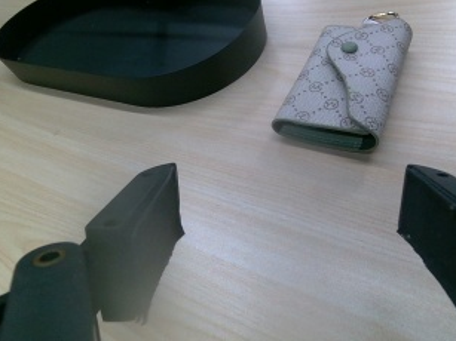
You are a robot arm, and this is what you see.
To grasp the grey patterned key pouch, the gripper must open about 0.06 m.
